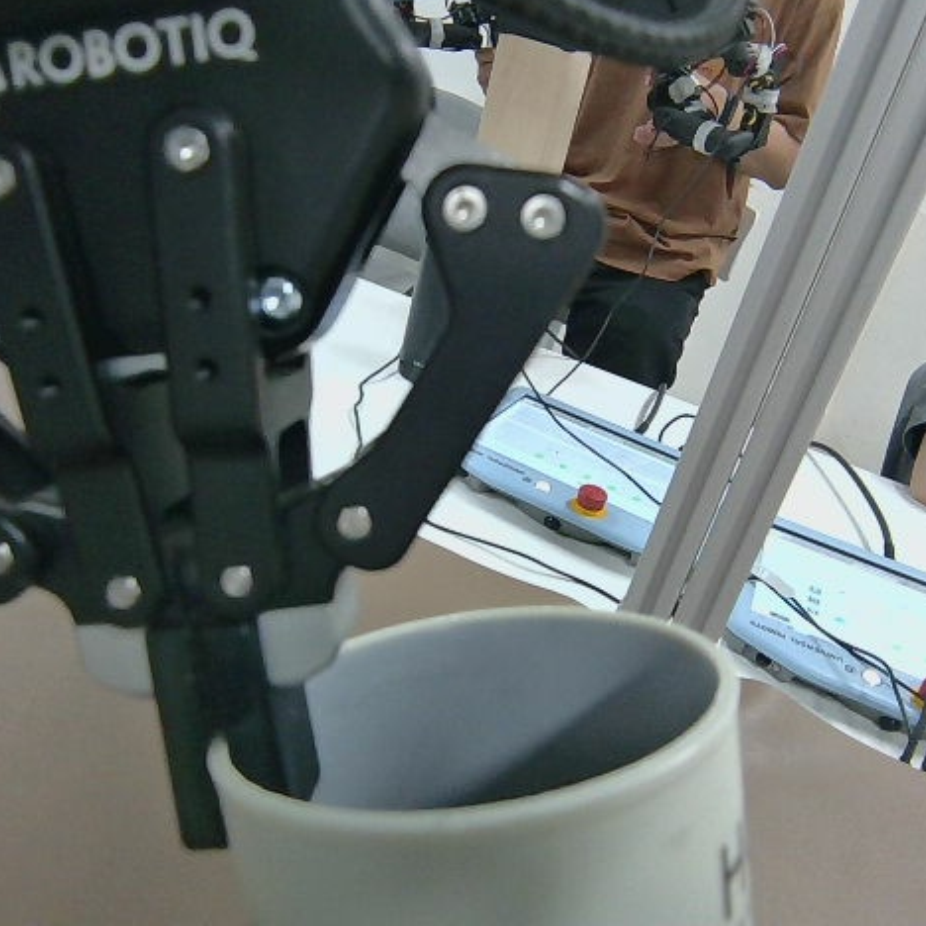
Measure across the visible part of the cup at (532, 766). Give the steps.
Physical size ~ 7.4 cm
Endpoints: (210, 766), (740, 766)
Size in the image = 740 - 210 = 530 px
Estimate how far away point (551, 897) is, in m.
0.11
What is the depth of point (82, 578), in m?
0.14
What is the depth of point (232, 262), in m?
0.12
